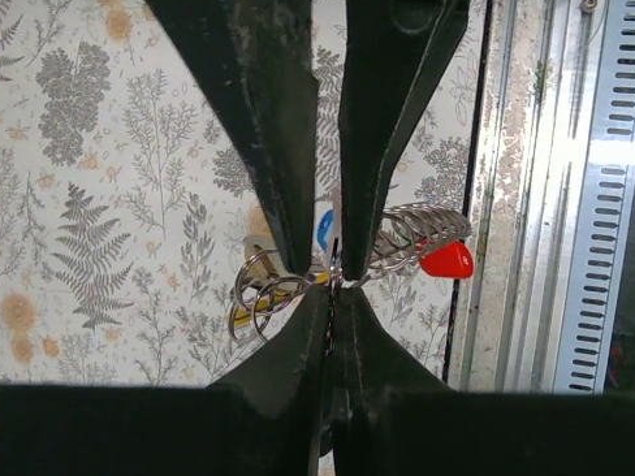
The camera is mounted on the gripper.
Q: Find the depth of point (411, 182). Round it.
A: 45 cm
Q: Is point (307, 185) at less than 8 cm from the camera?
A: no
Q: How far would I have to move to get from point (78, 264) to point (564, 316) in a straight line? Round it.
A: 48 cm
Q: Estimate depth: point (551, 137). Round it.
A: 41 cm
Q: Depth estimate for point (564, 316), please. Round it.
A: 42 cm
Q: Depth ordering question: point (501, 79) in front of point (78, 264) relative to the camera?
A: yes
